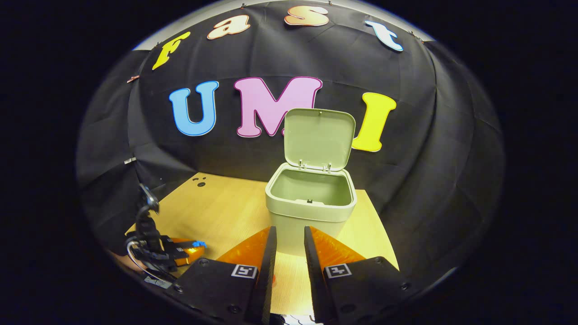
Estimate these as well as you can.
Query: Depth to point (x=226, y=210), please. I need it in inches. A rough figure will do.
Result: It's roughly 22 inches from the lens.
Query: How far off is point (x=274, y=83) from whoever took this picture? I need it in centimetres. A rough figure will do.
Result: Roughly 46 centimetres from the viewpoint.
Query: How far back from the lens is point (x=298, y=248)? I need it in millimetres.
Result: Roughly 333 millimetres.
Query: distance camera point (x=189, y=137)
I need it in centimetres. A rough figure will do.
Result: I'd estimate 63 centimetres.
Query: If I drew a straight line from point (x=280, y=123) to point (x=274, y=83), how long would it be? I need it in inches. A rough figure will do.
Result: My estimate is 7 inches.
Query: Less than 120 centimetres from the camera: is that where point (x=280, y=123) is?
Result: Yes
